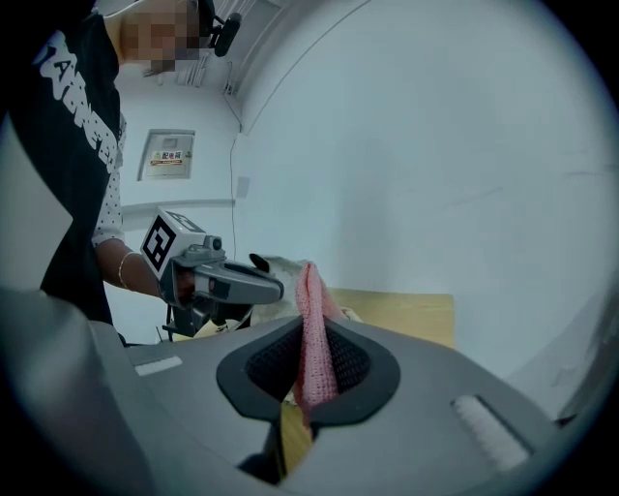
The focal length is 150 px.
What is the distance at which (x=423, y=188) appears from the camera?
1.070 feet

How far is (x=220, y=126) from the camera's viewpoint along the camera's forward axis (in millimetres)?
1130

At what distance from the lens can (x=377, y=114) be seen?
36.8 cm

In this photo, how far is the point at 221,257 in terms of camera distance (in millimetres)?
205

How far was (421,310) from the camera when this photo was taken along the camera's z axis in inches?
11.27

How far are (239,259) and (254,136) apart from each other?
1097 mm

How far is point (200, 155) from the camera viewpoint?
1.015m

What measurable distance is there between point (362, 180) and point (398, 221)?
0.186 m

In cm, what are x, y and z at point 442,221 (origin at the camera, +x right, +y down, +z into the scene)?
(34.1, -6.0, 30.1)

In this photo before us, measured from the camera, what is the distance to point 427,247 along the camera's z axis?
340mm

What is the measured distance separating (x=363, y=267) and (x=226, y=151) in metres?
1.568

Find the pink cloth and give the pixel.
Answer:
(309, 325)

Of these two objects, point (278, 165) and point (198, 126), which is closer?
point (278, 165)

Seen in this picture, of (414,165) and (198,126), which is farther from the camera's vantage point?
(198,126)

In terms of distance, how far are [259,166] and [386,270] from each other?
43.29 inches

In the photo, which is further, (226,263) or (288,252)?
(288,252)

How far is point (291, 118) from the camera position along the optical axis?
0.689 meters

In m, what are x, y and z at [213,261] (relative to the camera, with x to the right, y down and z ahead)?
(-0.135, 0.023, 0.178)
